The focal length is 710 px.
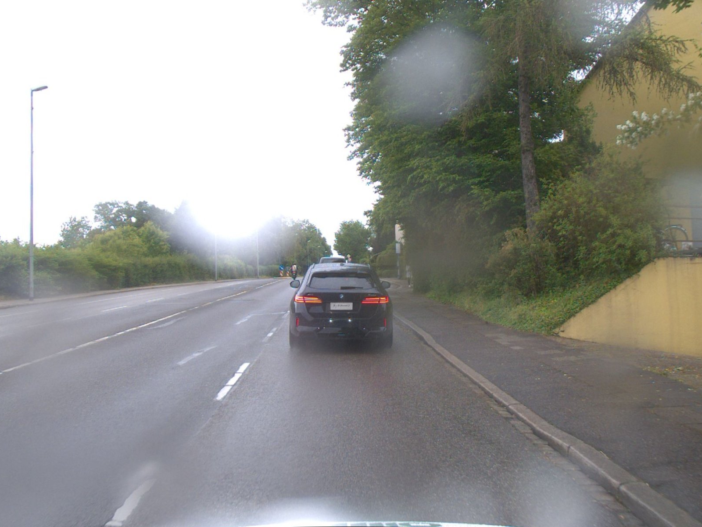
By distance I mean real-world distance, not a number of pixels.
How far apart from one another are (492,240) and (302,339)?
935cm

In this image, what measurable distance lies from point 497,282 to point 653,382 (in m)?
11.4

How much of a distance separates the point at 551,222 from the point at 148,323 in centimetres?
1036

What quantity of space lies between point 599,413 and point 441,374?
3.27 meters

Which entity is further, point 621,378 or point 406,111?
point 406,111

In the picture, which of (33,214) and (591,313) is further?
(33,214)

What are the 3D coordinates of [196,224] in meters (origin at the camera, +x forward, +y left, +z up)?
(72.99, 15.89, 3.80)

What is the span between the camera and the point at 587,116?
20928mm

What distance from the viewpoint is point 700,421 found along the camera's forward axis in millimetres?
6287

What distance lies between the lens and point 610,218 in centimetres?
1555

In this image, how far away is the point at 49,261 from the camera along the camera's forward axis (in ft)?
130

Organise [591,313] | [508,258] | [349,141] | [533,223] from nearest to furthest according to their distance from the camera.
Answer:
1. [591,313]
2. [508,258]
3. [533,223]
4. [349,141]

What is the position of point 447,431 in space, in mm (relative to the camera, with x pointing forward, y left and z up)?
(6560, -889, -1475)

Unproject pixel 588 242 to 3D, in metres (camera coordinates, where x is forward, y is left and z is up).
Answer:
(15.91, -5.32, 0.44)

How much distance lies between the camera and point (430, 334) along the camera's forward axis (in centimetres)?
1457

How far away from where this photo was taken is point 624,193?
600 inches

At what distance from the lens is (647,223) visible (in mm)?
15414

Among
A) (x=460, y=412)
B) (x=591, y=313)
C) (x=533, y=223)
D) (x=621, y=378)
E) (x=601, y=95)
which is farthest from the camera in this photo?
(x=601, y=95)

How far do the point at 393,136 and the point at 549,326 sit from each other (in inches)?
364

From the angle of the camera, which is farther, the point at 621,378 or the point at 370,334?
the point at 370,334

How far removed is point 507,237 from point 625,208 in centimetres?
413

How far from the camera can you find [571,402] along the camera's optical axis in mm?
7504

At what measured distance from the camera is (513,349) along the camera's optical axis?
38.5 ft
